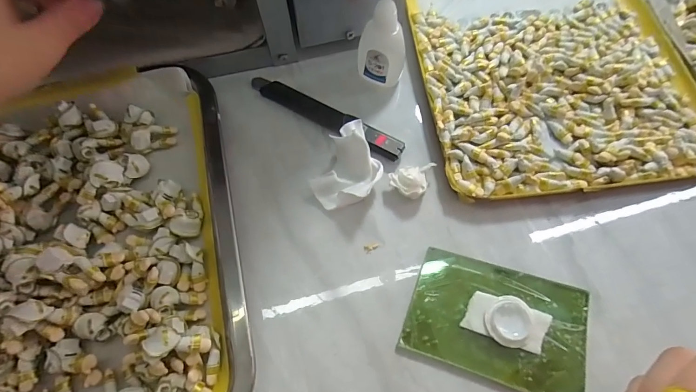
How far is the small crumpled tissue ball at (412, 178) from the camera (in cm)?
25.7
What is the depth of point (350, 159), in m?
0.241
